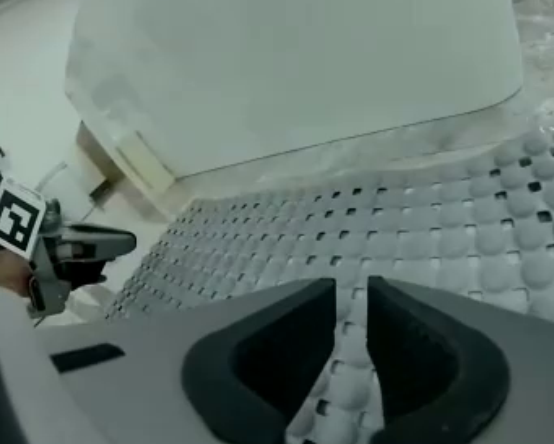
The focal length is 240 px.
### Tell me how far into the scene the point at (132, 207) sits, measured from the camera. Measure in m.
0.925

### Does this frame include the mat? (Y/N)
Y

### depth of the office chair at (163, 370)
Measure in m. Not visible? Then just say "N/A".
N/A

